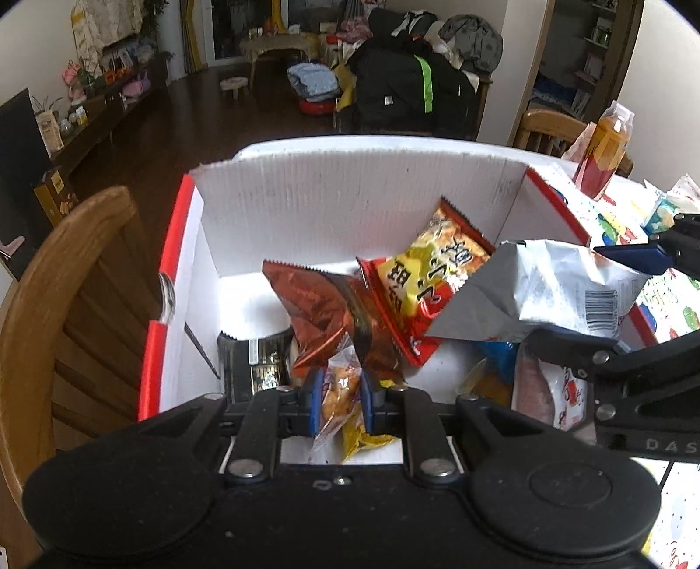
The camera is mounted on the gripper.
(1) how far away is the point at (603, 308) from the camera in this shot
Give it in meters. Just the number.
Solution: 0.12
(2) What is the depth value of the box at (350, 210), in meters? Just the number.
Solution: 0.25
(3) By how much does the camera's distance to the point at (365, 37) exceed its distance to the point at (126, 92), in meters? Just the number.
Solution: 0.61
(4) Which is the far one, the point at (490, 38) or the point at (403, 28)?
Solution: point at (403, 28)
(5) the point at (152, 76) vs the point at (610, 306), which is further away
Solution: point at (152, 76)
